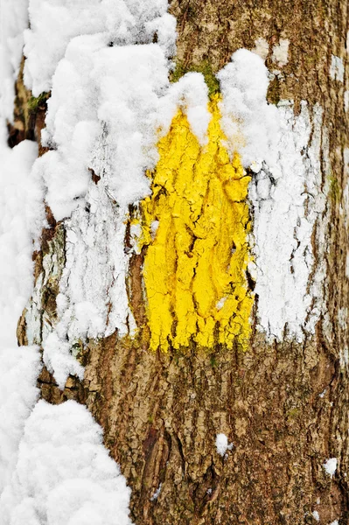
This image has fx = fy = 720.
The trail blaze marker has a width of 6.2cm.
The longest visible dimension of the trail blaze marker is 14.5cm.
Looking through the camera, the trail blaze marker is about 41.7cm away.
